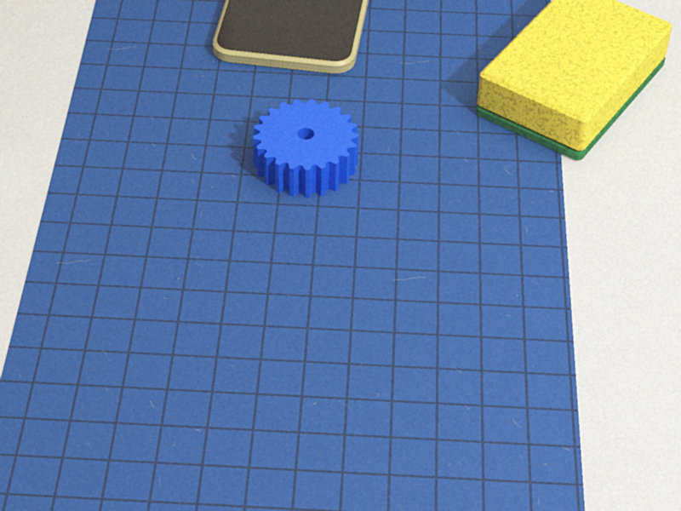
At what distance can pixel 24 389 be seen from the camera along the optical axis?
0.701m

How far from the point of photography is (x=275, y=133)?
791 millimetres

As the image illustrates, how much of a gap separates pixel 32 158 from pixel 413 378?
0.233m

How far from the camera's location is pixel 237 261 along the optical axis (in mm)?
756

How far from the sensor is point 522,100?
0.804 meters

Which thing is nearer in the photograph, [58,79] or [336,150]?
[336,150]

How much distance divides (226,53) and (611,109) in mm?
205

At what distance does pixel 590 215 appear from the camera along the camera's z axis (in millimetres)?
783

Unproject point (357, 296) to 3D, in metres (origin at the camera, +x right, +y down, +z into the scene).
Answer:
(0.008, 0.019, 0.743)

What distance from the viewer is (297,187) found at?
786mm

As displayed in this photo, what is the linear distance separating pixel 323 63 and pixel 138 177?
123mm

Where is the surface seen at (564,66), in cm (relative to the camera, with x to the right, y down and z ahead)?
(11.5, -9.7, 81.5)

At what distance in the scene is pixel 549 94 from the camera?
800mm

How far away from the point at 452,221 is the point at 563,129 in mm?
77

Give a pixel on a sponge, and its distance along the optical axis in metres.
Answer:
(573,72), 0.812 metres

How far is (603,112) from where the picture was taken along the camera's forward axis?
80.5cm

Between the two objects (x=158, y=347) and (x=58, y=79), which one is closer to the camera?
(x=158, y=347)
